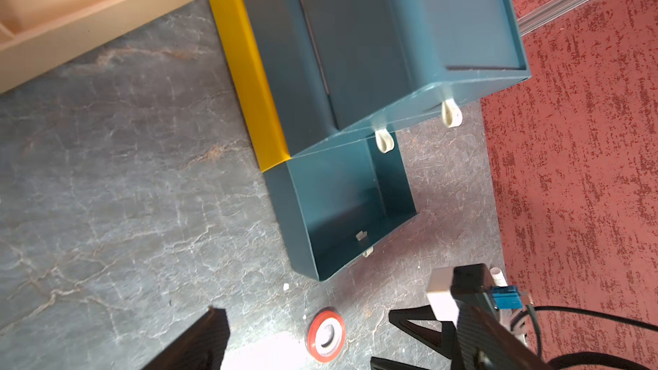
[request] Would lining up on the wooden organizer seen at (68, 8) mean heading right?
Options: No | Yes
[reply] No
[request] How much farther forward along the approach axis is the wooden organizer seen at (68, 8) than the fingertips?
Options: 234 mm | 156 mm
[reply] 156 mm
[request] To aim at the wooden organizer seen at (68, 8), must I shift up or down in what my camera sees?
Options: up | down
[reply] up
